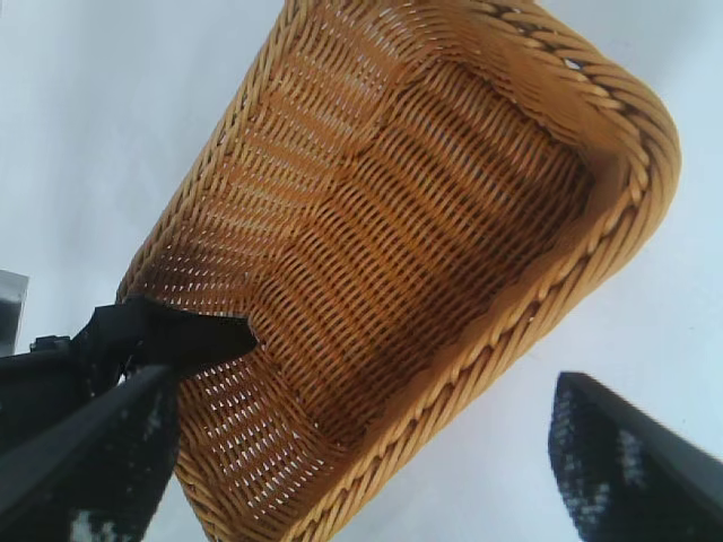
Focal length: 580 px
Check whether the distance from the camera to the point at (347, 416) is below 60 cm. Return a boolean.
True
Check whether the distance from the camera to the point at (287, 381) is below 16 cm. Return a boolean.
False
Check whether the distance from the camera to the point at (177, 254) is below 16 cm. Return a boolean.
False
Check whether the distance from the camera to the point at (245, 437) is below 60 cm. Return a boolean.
True
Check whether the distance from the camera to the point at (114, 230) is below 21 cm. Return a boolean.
False
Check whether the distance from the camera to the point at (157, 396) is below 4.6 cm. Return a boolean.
False
